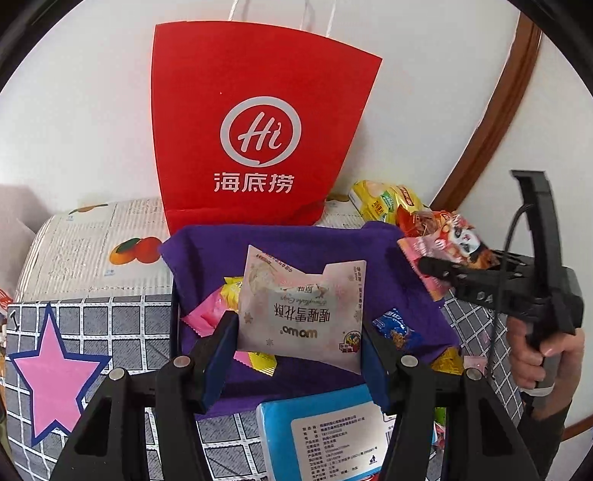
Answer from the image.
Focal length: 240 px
1. What depth would a depth sensor at the camera report for point column 349, row 206?
approx. 456 millimeters
2. Between point column 247, row 426 and point column 418, row 223, which is further from where the shot was taken?
point column 418, row 223
3. What is the depth value of point column 329, row 142?
approx. 256 millimeters
4. What's the extra depth of point column 302, row 247 beyond point column 249, row 134?
approx. 96 millimeters
5. Estimate how far from the lens point column 128, row 261 is.
approx. 253 millimeters
6. How much distance lies between point column 247, row 426 and point column 249, row 134, point to point?
approx. 287 millimeters
